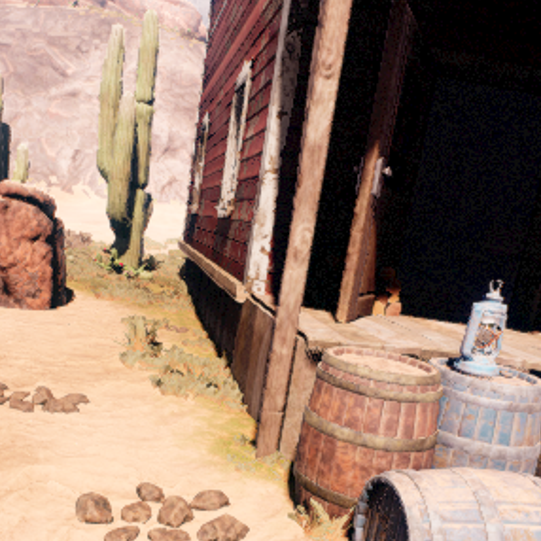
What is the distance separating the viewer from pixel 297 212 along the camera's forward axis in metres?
3.83

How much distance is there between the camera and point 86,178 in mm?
30234

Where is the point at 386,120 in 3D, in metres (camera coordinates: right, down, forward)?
(0.79, -1.01, 4.53)

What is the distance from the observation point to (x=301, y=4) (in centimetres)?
554

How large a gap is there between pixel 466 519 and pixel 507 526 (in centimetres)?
17

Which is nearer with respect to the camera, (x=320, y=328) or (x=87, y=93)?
(x=320, y=328)

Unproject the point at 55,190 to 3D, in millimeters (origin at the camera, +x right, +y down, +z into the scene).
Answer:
(-10210, -3637, 28630)

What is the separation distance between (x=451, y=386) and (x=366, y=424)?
0.56m

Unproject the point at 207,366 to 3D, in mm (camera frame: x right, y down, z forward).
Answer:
(-660, 996, 6053)

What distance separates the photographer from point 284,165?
5.67m

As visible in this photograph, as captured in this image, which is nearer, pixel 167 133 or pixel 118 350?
pixel 118 350

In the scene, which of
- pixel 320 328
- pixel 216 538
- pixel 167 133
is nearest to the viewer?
pixel 216 538

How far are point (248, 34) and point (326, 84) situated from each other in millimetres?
4261

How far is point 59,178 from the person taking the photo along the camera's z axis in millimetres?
29746

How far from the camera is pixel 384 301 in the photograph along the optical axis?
537cm

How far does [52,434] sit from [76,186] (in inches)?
1081

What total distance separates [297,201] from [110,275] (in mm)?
8414

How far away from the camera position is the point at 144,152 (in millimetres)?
11972

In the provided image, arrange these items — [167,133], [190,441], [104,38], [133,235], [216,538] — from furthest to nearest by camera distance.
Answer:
[104,38] → [167,133] → [133,235] → [190,441] → [216,538]

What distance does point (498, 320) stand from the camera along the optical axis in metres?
3.37

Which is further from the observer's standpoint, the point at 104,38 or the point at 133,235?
the point at 104,38

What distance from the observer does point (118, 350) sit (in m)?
6.49

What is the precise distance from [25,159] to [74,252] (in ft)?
7.64
